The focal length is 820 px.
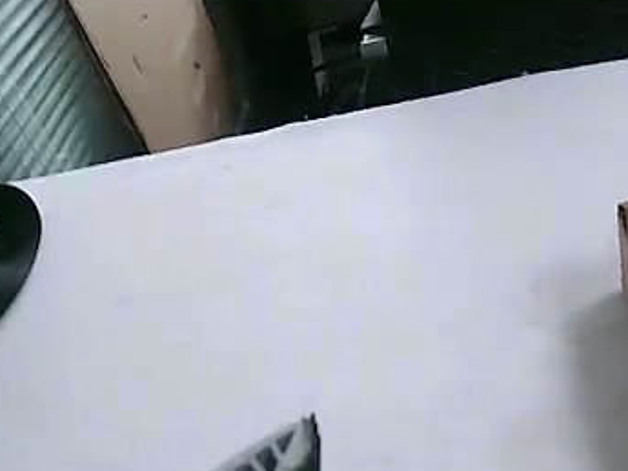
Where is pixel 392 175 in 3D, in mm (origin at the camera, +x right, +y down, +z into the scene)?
(48, -37, 503)

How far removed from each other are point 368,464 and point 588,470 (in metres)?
0.090

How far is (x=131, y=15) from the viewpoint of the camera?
1243mm

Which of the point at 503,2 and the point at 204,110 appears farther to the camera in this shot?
the point at 204,110

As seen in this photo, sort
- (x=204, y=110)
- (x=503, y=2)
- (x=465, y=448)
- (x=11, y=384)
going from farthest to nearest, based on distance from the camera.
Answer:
(x=204, y=110) > (x=503, y=2) > (x=11, y=384) > (x=465, y=448)

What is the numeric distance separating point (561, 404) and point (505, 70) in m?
0.503

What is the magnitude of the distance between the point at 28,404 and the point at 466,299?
22.8 centimetres

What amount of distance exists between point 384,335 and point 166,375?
0.368 feet

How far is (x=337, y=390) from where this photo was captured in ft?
1.247

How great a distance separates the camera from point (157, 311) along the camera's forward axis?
458 mm

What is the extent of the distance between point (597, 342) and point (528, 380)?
0.038 metres

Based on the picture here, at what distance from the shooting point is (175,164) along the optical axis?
0.572m

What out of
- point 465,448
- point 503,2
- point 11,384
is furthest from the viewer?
point 503,2

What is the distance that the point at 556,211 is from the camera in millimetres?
439

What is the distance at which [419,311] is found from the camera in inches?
15.96

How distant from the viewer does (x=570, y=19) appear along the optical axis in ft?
2.448

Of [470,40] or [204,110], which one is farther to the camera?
[204,110]

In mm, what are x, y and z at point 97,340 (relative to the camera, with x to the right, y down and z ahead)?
(-116, 57, 452)

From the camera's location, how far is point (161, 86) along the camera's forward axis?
1303 millimetres

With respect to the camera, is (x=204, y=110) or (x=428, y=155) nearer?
(x=428, y=155)

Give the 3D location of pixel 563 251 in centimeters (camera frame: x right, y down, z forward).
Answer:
(12.8, 0.8, 41.3)

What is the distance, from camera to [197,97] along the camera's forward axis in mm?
1417
